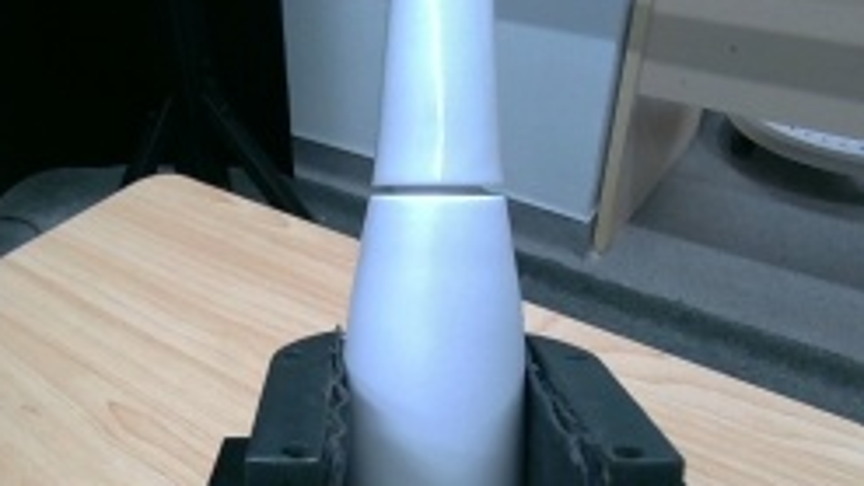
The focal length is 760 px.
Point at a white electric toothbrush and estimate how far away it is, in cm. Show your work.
Location: (432, 358)
Edge pixels: (347, 348), (522, 351)
Size in pixels = √((522 - 347)² + (351 - 348)²) = 175 px
Actual size ≈ 2.1 cm
Distance = focal length · actual size / size in pixels = 760 · 2.1 / 175 = 9.1 cm
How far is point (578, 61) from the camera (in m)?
1.31
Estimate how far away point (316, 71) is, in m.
1.68
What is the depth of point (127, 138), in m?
1.76
